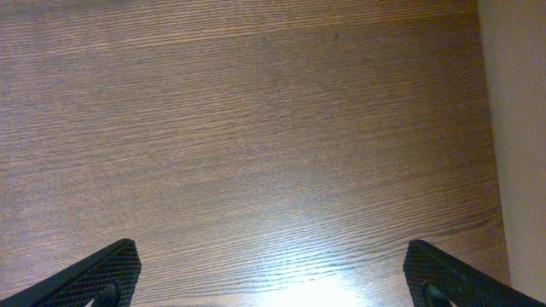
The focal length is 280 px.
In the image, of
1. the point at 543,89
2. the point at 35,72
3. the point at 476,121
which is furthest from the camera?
the point at 476,121

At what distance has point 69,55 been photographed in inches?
10.04

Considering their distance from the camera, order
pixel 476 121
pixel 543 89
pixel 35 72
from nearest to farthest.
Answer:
pixel 35 72 → pixel 543 89 → pixel 476 121

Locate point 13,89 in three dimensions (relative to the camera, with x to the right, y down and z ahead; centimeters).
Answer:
(-23.2, -5.6, 24.7)

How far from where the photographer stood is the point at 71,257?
25.9cm

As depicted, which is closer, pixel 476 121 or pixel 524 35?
pixel 524 35

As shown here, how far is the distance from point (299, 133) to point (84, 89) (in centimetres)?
21.3

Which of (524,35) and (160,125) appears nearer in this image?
(160,125)

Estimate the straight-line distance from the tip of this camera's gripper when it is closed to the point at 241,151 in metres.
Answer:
0.198

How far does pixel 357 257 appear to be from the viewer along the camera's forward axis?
315 millimetres

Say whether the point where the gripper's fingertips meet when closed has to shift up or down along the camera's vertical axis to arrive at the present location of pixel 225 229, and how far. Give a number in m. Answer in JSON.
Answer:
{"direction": "down", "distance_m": 0.045}

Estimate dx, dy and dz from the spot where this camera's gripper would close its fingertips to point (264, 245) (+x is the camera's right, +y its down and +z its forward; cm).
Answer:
(-0.6, 6.4, 20.0)

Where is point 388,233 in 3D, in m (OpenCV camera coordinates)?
(0.138, 0.095, 0.322)

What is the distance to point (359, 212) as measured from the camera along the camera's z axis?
1.032ft

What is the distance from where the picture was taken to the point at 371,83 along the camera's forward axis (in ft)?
1.029

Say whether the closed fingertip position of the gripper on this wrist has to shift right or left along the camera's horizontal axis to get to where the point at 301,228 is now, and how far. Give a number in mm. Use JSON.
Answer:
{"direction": "right", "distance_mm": 34}

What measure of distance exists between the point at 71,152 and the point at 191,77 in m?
0.133

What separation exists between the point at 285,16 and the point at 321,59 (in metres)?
0.059

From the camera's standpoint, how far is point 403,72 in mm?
321

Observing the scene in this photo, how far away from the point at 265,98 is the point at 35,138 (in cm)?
21.9

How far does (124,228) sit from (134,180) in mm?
48

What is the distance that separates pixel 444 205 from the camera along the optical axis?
13.26 inches

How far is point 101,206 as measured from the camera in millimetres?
263

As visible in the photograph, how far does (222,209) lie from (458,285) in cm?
23.8

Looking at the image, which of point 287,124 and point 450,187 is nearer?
point 287,124

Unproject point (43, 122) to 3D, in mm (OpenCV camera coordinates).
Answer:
(-209, -28, 252)

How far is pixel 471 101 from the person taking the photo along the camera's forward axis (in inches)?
13.40
